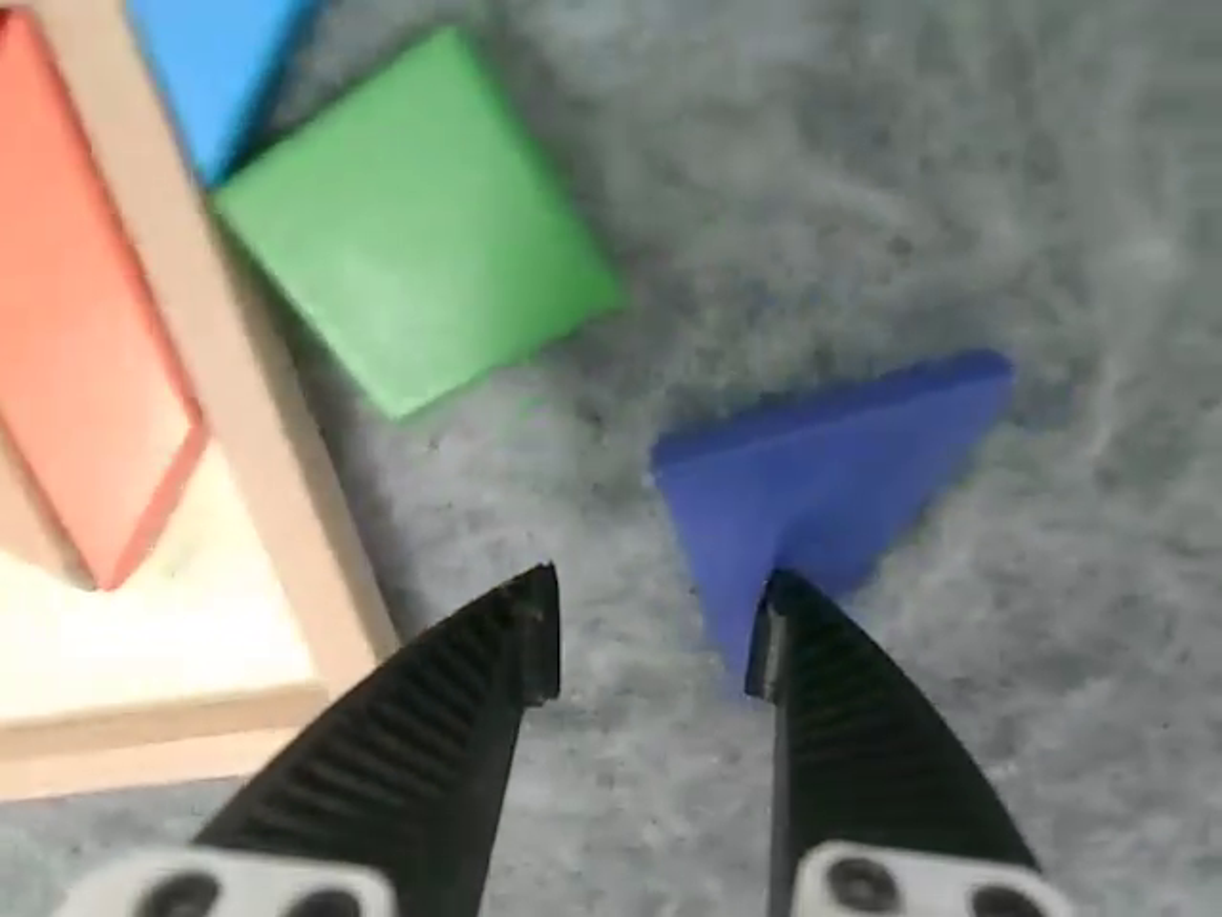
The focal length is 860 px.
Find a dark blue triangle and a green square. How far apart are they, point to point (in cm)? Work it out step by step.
Dark blue triangle: at (841, 478), depth ≈ 11.9 cm
Green square: at (417, 216), depth ≈ 10.1 cm
Offset across the image ≈ 6.3 cm
Depth offset = 11.9 − 10.1 = 1.8 cm
Straight-line distance = √(offset across the image² + depth offset²) = √(6.3² + 1.8²) = 6.6 cm
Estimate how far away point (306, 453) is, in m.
0.120
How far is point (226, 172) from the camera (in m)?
0.103
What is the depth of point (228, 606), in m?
0.139
